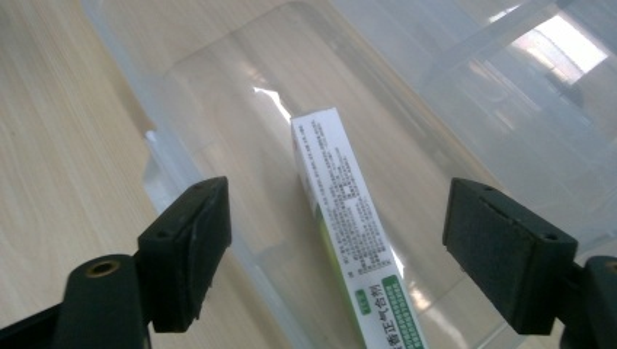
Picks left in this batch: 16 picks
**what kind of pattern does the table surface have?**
It has a light wood-grain pattern.

**Figure out whether the bin wall at (182, 93) or pixel (370, 274) is nearer the camera.**
Pixel (370, 274).

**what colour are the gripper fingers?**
Black

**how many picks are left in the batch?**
There are 16 picks left.

**what is distance of the carton at (355, 246) to the camera
I need it in cm.**
15.7 centimetres.

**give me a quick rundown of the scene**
A slim printed carton is lying in a clear plastic bin on a wood-grain surface. Black gripper fingers are on either side of it, and there's more clear plastic at the upper right.

